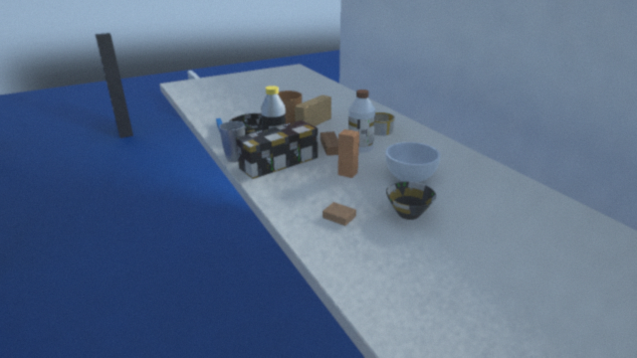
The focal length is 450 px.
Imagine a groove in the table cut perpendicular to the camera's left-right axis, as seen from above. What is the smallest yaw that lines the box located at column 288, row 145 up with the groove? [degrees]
54
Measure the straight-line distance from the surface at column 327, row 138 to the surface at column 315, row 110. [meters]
0.148
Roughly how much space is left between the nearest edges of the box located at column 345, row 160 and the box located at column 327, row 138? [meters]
0.079
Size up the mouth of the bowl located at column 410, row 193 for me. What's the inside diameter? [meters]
0.090
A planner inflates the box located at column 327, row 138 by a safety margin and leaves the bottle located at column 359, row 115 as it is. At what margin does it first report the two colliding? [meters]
0.024
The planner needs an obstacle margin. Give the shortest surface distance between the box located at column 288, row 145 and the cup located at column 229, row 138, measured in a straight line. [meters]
0.026
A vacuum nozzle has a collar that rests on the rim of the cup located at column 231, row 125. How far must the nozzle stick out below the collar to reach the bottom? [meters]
0.080
